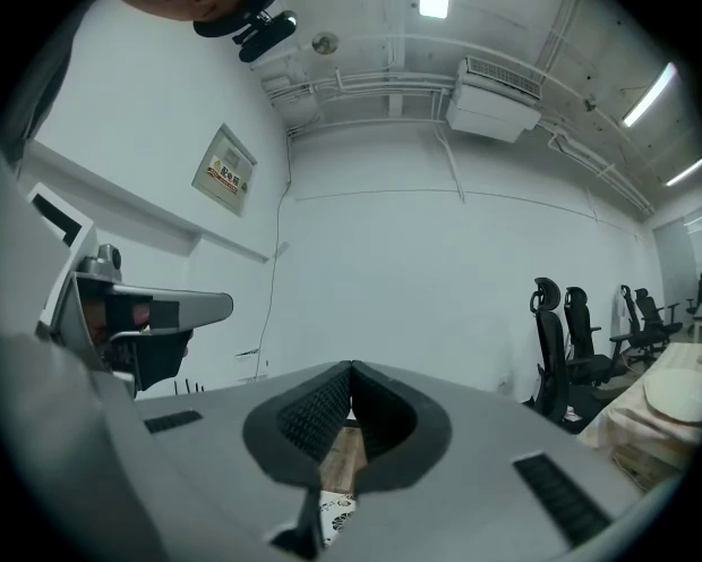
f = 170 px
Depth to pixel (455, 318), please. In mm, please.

around 1204 millimeters

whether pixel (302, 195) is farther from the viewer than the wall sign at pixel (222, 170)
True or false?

true

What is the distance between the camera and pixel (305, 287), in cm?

around 142.7 centimeters

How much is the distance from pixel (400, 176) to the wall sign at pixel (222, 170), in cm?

around 145.2 centimeters

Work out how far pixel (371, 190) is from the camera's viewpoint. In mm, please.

around 1467 millimeters

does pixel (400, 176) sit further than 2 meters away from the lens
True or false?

false

